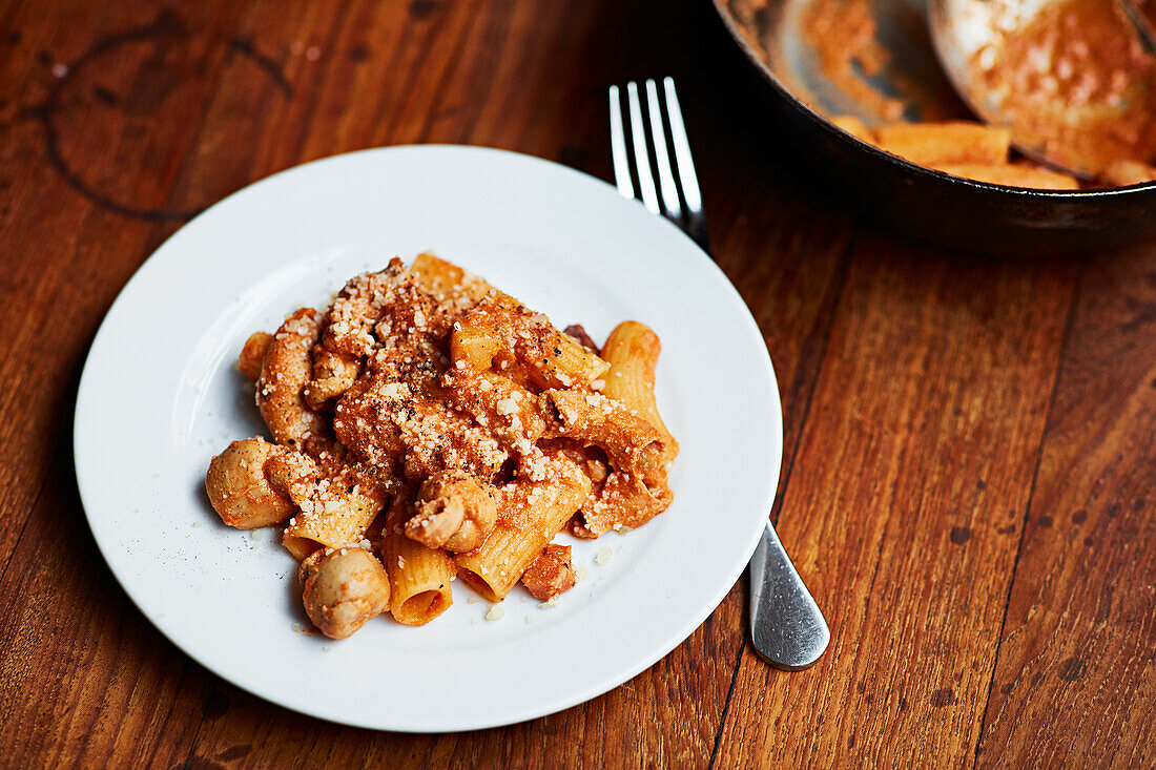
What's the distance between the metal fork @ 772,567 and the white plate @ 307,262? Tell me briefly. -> 19 centimetres
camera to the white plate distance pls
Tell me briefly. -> Its depth is about 48 centimetres.
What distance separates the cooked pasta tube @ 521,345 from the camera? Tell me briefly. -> The camera is 43 centimetres from the cooked pasta tube @ 521,345.
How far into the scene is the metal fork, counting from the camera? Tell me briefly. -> About 45 centimetres from the camera.
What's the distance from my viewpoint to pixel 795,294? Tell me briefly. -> Roughly 51 centimetres from the viewpoint.
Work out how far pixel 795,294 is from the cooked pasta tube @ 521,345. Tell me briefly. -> Straight line: 12 centimetres.
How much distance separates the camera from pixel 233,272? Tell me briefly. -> Depth: 47 centimetres.
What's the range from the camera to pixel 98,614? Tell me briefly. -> Pixel 98,614 sits about 44 centimetres away.
